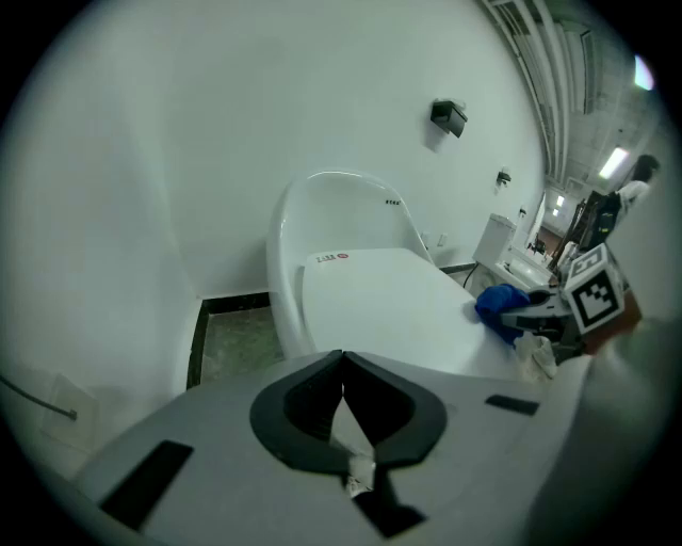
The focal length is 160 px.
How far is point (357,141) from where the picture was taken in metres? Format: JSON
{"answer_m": 0.513}
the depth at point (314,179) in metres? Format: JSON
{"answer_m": 0.299}
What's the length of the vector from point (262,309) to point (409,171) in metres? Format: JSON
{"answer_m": 0.976}
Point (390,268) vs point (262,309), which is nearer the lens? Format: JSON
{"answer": "point (390,268)"}
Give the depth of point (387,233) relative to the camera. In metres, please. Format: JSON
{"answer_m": 0.432}
